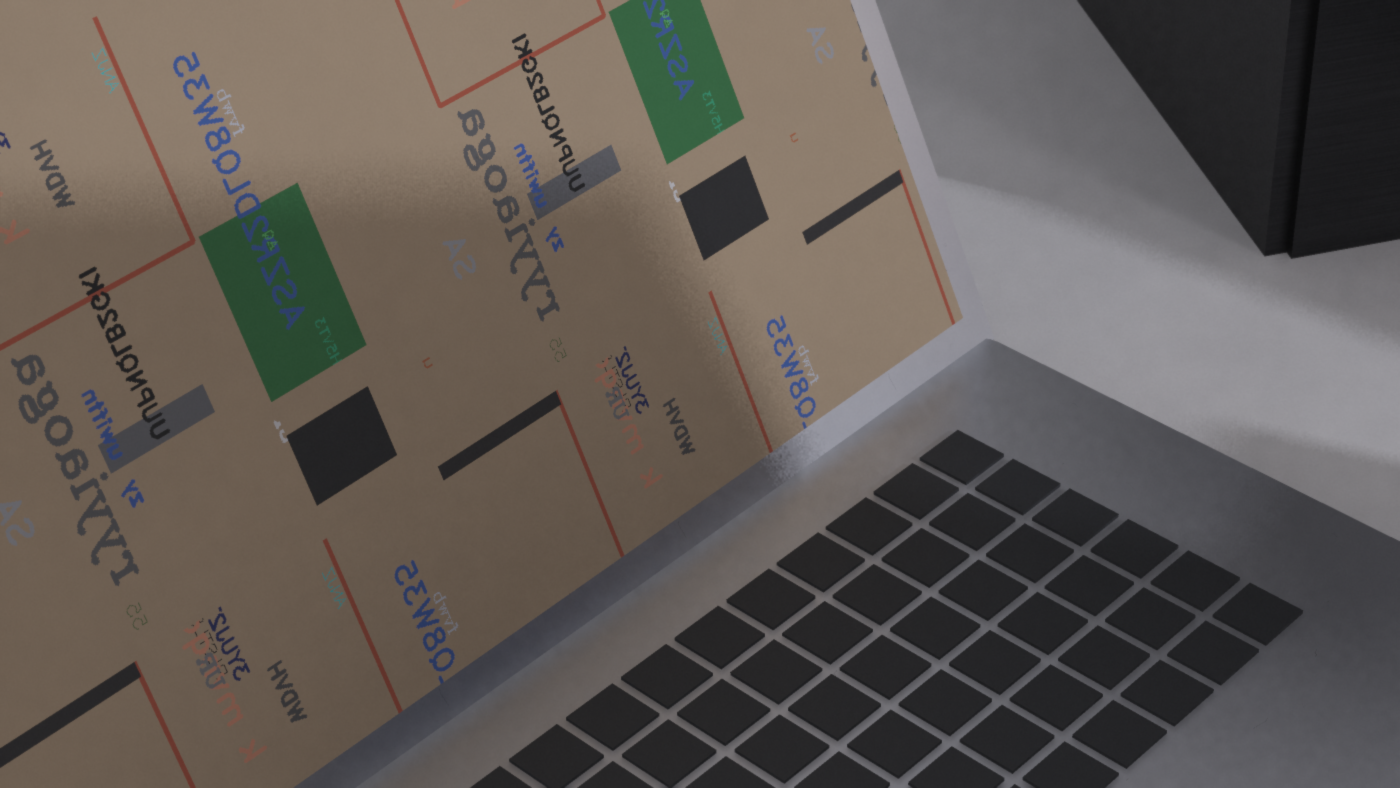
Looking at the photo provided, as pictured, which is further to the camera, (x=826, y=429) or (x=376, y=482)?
(x=826, y=429)

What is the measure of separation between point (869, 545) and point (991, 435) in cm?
5.8

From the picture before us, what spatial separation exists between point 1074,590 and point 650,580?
0.108 m

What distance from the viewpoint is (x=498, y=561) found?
71.6 centimetres

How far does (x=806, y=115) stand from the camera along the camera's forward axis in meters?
0.779

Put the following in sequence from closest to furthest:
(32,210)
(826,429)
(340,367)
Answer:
(32,210) → (340,367) → (826,429)

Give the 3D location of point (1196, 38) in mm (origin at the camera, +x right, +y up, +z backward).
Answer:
(152, 109, -895)

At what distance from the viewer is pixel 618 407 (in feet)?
2.427

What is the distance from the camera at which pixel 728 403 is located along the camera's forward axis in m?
0.763

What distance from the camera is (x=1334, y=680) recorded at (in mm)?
710

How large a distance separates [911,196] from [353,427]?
19.2 centimetres

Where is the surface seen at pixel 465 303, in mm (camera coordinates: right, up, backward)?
(-57, 22, -709)

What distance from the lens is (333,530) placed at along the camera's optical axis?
686 mm

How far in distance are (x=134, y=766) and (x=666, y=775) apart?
124mm

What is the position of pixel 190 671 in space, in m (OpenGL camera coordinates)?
(-0.115, -0.063, -0.662)

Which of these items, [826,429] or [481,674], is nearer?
[481,674]

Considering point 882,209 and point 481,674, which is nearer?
point 481,674

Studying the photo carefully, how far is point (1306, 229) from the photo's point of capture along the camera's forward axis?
86.6 centimetres

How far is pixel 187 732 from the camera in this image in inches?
26.04

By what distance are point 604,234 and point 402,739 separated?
0.448 ft

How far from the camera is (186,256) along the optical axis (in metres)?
0.660

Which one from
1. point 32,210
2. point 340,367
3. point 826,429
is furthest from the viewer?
point 826,429

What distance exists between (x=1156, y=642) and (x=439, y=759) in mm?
178
